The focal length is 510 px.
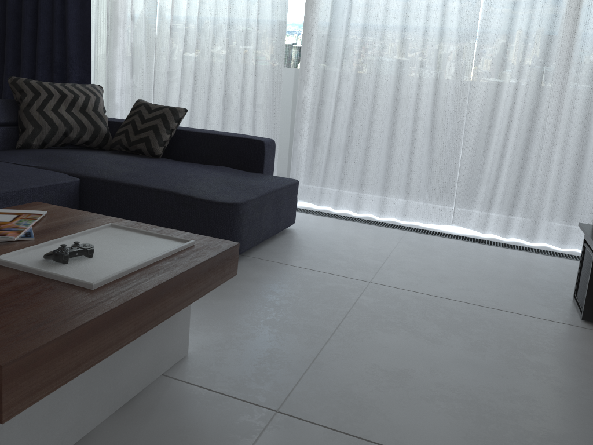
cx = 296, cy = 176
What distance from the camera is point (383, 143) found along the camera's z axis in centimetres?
348

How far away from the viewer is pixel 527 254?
2962 mm

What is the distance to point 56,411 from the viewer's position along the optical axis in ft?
3.45

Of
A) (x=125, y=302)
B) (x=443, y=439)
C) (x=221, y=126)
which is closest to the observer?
(x=125, y=302)

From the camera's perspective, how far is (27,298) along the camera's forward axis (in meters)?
1.03

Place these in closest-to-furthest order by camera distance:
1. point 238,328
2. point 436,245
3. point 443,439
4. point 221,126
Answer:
point 443,439, point 238,328, point 436,245, point 221,126

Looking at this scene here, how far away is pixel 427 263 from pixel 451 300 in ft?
1.54

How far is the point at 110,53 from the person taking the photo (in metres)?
4.18

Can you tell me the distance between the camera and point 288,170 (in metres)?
3.89

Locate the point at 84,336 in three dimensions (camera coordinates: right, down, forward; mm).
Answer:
(-396, 298, 955)

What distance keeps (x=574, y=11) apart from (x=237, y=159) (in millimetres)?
2159

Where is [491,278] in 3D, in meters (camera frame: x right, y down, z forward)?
(0.94, 0.49, 2.47)

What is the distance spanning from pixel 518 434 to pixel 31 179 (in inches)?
84.7

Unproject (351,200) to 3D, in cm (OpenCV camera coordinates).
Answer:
(39, 16, 359)

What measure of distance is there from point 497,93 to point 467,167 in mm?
494

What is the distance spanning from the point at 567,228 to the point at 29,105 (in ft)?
11.0

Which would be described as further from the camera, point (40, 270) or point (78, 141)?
point (78, 141)

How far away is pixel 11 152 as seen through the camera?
295 centimetres

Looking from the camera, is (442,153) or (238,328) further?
(442,153)

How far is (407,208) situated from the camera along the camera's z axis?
3428 millimetres

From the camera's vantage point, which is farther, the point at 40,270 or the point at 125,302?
the point at 40,270

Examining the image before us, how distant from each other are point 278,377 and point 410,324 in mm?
635

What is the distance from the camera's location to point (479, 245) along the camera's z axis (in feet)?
9.99
